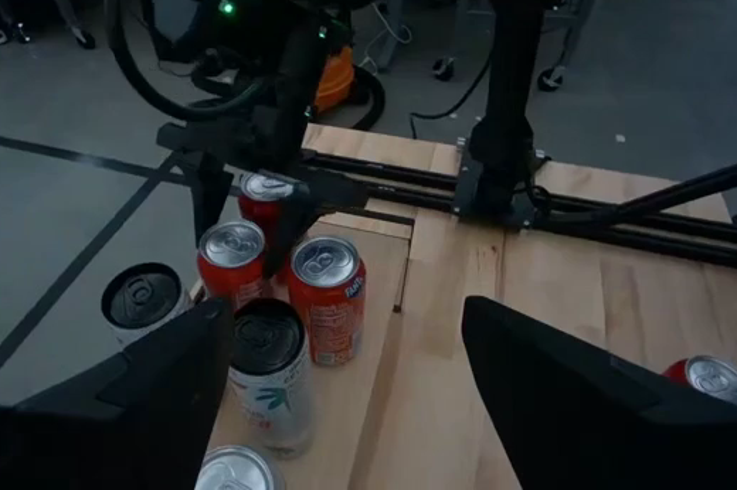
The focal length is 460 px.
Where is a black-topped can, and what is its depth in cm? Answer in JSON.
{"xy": [145, 299], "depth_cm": 30.7}
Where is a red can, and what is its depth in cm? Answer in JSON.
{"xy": [230, 249], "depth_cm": 35.9}
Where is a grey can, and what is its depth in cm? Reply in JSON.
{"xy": [237, 469], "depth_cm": 26.1}
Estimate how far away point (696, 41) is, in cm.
280.2
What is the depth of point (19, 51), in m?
3.244
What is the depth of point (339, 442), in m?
0.384
